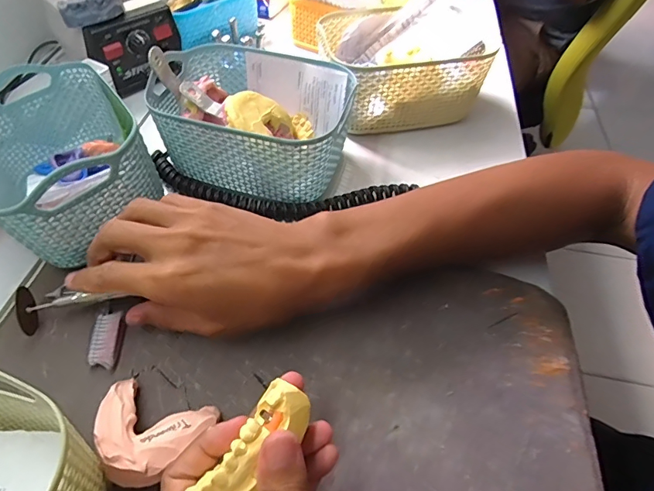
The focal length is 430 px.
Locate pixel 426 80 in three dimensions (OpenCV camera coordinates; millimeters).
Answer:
(91, -153, 399)

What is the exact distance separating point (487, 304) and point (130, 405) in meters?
0.250

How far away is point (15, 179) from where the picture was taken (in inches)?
14.09

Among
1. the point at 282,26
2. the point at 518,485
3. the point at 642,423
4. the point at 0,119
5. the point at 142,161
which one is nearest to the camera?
the point at 518,485

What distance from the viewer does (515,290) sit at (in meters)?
0.340

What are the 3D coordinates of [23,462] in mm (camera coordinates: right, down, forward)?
(-153, 109, 214)

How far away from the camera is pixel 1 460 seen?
0.215 m

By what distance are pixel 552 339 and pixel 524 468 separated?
0.091 m

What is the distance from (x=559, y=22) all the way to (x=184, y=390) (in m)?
1.143

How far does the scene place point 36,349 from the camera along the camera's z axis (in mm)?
283

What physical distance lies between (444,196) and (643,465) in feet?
1.167

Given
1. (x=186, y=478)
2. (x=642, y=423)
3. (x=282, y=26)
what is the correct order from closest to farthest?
(x=186, y=478)
(x=282, y=26)
(x=642, y=423)

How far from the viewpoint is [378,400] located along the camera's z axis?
0.283 meters

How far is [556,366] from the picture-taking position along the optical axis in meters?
0.305

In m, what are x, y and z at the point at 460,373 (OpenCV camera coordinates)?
(0.086, 0.083, 0.297)

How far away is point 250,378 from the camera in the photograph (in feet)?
0.931

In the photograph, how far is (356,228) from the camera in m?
0.282

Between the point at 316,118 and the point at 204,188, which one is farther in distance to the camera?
the point at 316,118

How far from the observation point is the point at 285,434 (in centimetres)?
19.0

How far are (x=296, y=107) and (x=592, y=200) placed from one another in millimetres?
257

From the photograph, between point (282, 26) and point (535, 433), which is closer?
point (535, 433)

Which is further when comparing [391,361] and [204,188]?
[204,188]

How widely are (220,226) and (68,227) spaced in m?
0.113
